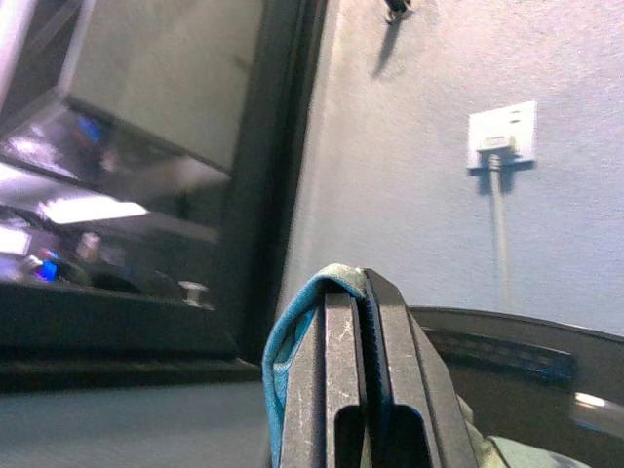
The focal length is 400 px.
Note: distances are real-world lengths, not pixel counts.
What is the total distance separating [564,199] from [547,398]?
28.1cm

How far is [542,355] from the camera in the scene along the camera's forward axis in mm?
311

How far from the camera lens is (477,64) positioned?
1.991 feet

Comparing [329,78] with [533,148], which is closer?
[533,148]

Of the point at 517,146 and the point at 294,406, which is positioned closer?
the point at 294,406

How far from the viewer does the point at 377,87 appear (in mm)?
721

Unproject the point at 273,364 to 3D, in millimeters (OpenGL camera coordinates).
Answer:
(-10, -36, -104)

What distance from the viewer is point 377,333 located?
0.261 feet

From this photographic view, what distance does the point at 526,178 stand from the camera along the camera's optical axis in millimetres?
513

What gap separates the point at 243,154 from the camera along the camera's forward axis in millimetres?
725

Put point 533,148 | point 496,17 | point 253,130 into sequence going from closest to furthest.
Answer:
1. point 533,148
2. point 496,17
3. point 253,130

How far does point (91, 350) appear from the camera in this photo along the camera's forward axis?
489mm

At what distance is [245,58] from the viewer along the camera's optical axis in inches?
30.92

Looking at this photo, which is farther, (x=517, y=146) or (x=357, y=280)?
(x=517, y=146)

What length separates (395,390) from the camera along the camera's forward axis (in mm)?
69

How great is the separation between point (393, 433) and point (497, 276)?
490mm

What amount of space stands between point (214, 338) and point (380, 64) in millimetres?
567

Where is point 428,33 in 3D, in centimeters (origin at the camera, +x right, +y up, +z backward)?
(20.4, 34.2, -68.6)

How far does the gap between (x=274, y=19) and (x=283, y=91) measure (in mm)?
156

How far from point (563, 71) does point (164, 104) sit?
0.624m

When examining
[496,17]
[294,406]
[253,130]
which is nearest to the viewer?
[294,406]

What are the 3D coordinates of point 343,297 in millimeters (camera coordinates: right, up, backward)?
(7, -15, -89)

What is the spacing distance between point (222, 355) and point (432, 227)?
1.254 ft
